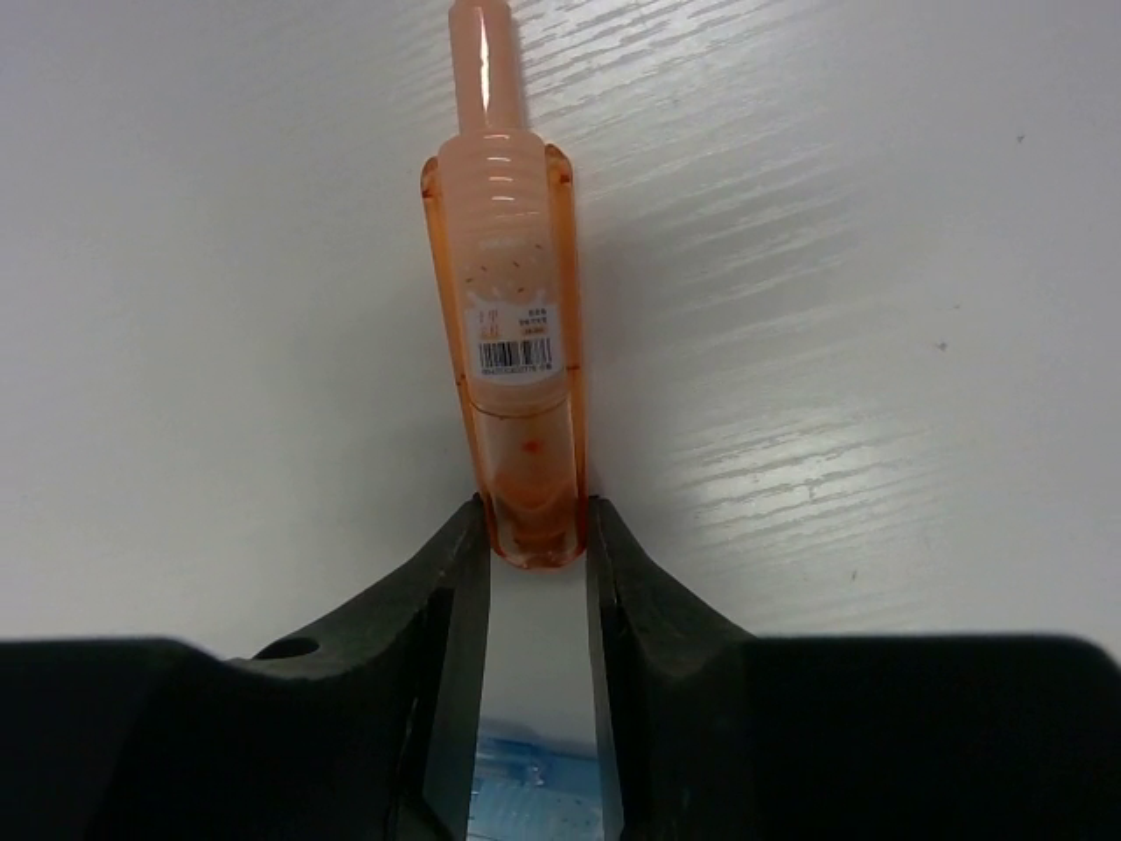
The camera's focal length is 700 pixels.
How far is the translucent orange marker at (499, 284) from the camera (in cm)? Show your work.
Actual size ≈ 2.6 cm
Edge pixels: (440, 289), (578, 279)
Size in the image = √((578 - 440)² + (289 - 279)²) = 138 px
Distance from the camera = focal length · actual size / size in the image = 700 · 2.6 / 138 = 13.2 cm
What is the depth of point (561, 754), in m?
0.170
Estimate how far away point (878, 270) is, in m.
0.133
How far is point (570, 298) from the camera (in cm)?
13.0
